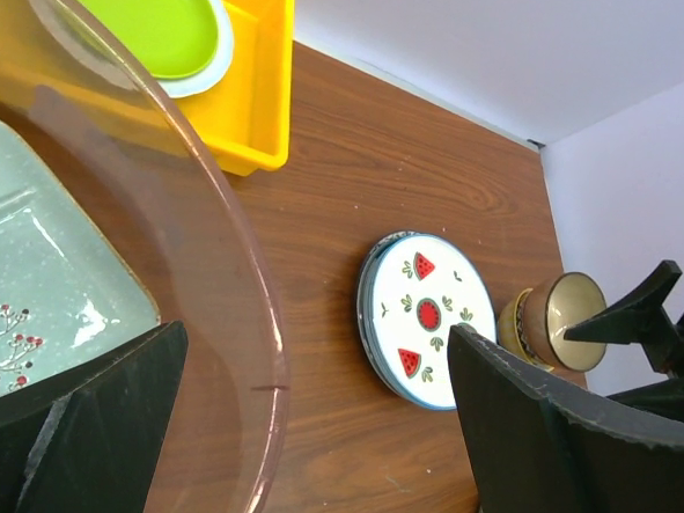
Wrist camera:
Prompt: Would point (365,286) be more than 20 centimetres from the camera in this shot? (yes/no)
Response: Yes.

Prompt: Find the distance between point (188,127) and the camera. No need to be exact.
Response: 28 centimetres.

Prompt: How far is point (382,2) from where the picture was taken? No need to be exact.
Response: 58 centimetres.

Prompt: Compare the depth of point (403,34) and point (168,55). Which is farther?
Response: Point (403,34).

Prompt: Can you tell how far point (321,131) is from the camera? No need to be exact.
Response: 57 centimetres.

